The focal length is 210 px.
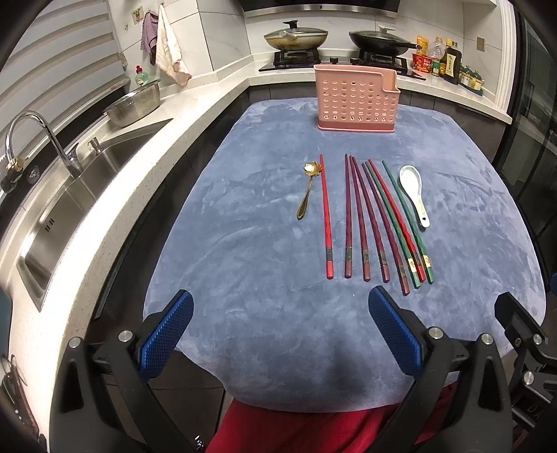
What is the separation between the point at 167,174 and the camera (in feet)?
1.256

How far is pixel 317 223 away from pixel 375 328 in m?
0.158

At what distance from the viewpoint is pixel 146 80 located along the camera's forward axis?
2.253ft

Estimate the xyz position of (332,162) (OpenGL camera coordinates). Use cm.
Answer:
(9.8, 11.5, -36.9)

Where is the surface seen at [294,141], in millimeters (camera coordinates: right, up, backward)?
(33, 180, -429)

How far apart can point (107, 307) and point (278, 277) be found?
26.9 cm

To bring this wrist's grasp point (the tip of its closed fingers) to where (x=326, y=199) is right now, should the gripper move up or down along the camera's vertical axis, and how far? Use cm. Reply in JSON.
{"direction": "up", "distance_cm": 7.4}

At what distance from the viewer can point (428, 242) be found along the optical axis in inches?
9.62

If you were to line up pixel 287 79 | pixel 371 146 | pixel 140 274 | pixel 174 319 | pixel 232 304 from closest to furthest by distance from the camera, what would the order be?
1. pixel 174 319
2. pixel 232 304
3. pixel 140 274
4. pixel 371 146
5. pixel 287 79

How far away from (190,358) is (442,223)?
0.399 m

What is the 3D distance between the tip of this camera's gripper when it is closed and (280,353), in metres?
0.119

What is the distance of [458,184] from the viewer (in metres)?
0.299

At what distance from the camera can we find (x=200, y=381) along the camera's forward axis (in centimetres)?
54.9

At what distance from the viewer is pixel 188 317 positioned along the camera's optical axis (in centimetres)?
10.0

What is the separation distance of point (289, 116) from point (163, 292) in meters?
0.497

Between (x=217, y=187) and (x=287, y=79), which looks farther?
(x=287, y=79)

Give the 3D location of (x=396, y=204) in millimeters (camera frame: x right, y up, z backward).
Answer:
(181, 34, -294)

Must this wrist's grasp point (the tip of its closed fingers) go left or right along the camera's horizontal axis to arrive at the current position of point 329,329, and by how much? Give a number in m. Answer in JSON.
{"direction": "right", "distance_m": 0.054}

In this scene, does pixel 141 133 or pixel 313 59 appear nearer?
pixel 141 133

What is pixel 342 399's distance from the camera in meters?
0.156

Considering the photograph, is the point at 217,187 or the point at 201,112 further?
the point at 201,112

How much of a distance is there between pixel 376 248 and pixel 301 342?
14.7cm

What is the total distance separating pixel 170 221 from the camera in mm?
401

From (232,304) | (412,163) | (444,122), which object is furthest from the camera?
(444,122)

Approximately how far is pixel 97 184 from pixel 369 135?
0.839m

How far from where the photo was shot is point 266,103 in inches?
23.32

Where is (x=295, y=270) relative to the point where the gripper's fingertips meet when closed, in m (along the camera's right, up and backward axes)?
(0.020, -0.019, -0.124)
